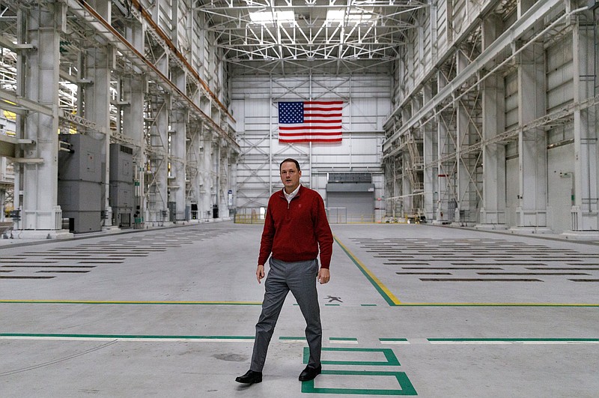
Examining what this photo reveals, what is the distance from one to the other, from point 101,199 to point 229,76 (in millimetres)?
34592

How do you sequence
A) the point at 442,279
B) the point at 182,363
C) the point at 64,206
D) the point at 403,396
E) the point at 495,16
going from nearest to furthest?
1. the point at 403,396
2. the point at 182,363
3. the point at 442,279
4. the point at 64,206
5. the point at 495,16

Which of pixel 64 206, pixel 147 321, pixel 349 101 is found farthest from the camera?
pixel 349 101

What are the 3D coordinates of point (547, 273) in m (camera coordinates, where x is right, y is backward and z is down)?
(5.27, -8.65, 1.57)

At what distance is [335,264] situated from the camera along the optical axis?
10023mm

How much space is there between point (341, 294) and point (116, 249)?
9.67 metres

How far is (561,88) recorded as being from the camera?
2052 cm

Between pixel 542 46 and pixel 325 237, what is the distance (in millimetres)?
23362

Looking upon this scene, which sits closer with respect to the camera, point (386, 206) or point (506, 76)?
point (506, 76)

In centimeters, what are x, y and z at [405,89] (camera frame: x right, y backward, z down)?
(1194, -4591, -1232)

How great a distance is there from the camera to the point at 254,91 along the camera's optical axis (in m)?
52.9

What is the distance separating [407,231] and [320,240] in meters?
21.7

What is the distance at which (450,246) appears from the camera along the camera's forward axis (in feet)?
48.1

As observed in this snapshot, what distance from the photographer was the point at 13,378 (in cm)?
320

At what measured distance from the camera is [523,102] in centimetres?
2136

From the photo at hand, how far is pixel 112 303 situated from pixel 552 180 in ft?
72.4

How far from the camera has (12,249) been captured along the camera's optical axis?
1360 centimetres

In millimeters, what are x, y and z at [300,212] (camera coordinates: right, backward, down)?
(9, -3395, 112)

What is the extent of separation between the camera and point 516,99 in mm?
24547

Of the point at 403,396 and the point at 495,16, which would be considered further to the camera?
the point at 495,16

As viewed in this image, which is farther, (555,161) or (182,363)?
(555,161)

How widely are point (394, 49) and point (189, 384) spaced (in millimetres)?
49865

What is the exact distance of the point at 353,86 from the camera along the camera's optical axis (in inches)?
2057
